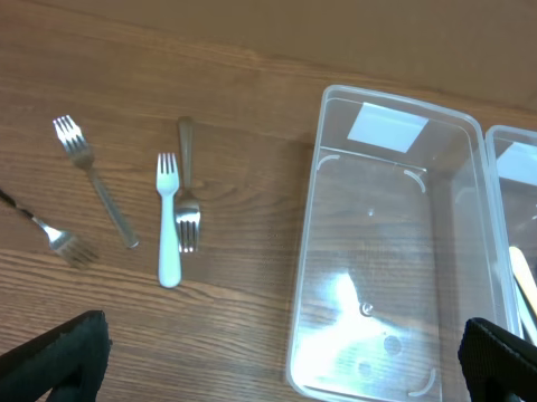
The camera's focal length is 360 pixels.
**Question:** Would it be false to say the metal fork at pixel (69, 135) is to the left of the white plastic fork at pixel (167, 171) from the camera's view? Return JSON.
**Answer:** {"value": "no"}

**Question:** If the arms must not cross, with one working from the image's left and the other from its right, which object goes to the right arm, the white plastic fork at pixel (167, 171) or the metal fork at pixel (69, 135)? Return JSON.
**Answer:** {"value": "the white plastic fork"}

